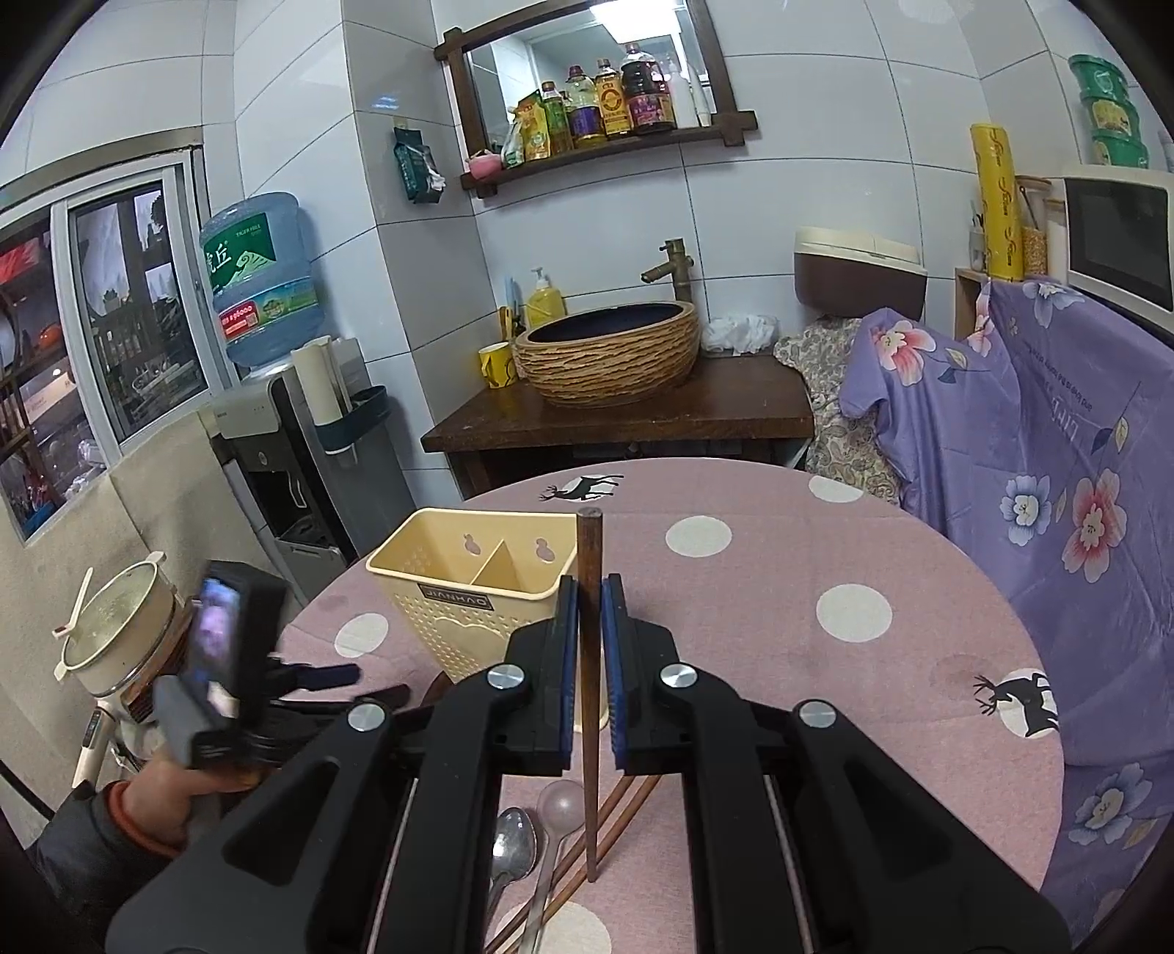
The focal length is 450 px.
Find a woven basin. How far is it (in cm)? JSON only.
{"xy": [609, 356], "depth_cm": 76.7}
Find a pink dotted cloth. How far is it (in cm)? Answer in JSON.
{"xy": [752, 610], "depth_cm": 36.3}
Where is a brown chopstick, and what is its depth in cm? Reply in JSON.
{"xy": [572, 856], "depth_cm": 20.6}
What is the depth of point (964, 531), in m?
0.512
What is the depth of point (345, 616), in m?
0.458
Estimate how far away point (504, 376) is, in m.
1.145
